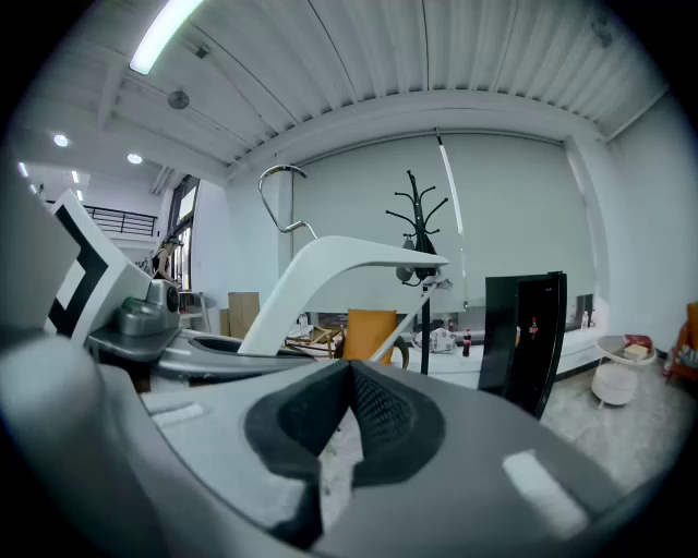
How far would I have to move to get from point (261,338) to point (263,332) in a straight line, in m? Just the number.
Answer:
0.004
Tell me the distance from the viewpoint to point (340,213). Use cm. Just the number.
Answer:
163.0
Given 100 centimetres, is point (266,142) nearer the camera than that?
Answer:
nope
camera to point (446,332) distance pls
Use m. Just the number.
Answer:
1.289
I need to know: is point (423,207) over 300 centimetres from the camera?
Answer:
nope
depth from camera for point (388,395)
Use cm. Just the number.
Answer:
6.7
